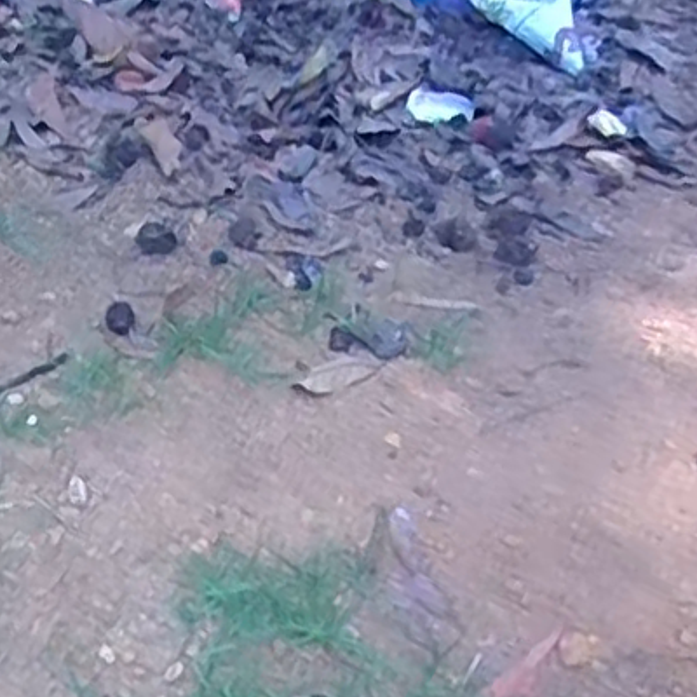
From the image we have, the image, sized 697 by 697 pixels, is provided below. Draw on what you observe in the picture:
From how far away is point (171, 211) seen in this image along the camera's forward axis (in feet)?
3.536

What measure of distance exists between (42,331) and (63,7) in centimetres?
72.0

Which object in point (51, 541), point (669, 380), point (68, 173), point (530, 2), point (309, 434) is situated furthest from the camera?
point (530, 2)

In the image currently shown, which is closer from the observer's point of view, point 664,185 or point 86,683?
point 86,683

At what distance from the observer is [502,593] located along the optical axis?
0.686 meters

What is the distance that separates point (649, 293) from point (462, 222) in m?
0.220

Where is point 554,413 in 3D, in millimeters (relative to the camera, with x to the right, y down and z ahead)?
(172, 54, 850)

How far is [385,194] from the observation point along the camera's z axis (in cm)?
117.8

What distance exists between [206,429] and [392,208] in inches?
18.26

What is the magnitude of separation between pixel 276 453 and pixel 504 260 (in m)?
0.395

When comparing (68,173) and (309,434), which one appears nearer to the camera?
(309,434)

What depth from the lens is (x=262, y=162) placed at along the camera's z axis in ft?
3.901

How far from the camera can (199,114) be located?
1.260 meters

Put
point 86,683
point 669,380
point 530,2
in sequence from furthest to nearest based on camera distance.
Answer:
point 530,2, point 669,380, point 86,683

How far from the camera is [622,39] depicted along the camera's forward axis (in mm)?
1502

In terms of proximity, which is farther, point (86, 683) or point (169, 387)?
point (169, 387)

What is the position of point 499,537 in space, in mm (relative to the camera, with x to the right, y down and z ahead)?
(106, 134, 722)

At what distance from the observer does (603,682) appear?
2.166 ft

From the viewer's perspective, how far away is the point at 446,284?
40.20 inches

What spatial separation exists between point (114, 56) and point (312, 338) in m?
0.662

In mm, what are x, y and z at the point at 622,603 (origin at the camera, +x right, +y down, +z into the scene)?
(187, 174, 701)

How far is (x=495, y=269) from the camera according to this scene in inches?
40.88

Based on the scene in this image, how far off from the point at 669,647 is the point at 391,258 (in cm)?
50.7
